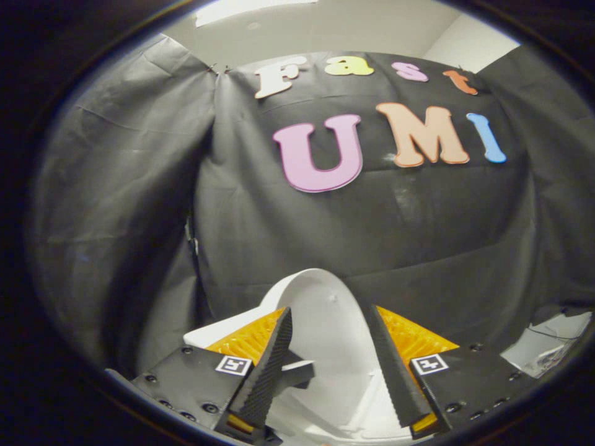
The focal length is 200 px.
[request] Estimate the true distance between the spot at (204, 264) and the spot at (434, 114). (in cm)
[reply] 106.6 cm
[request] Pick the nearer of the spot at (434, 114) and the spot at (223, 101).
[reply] the spot at (434, 114)
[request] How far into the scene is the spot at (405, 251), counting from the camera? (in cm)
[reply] 57.3 cm
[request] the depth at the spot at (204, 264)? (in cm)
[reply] 65.0 cm
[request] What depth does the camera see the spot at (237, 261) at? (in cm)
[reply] 65.3 cm
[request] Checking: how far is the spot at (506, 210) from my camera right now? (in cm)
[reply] 48.7 cm
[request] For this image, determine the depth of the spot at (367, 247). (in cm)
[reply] 59.7 cm
